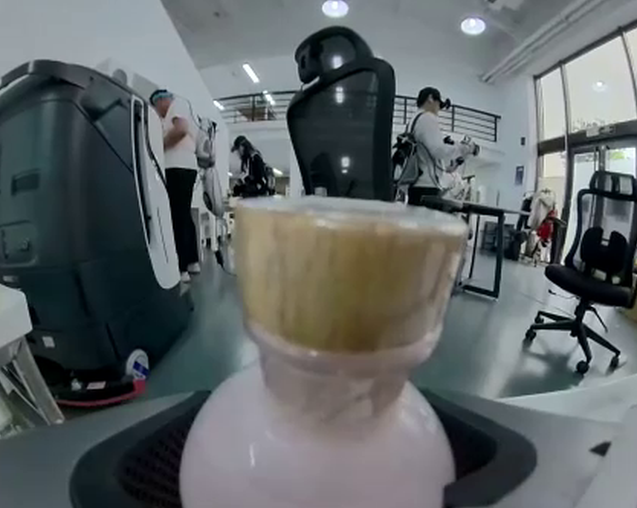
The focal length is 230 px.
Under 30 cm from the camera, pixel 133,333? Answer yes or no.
no
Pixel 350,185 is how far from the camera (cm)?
74.7 cm
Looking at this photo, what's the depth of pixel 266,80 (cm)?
574.1 cm
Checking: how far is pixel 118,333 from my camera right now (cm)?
58.0 cm
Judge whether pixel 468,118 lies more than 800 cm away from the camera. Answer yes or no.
no
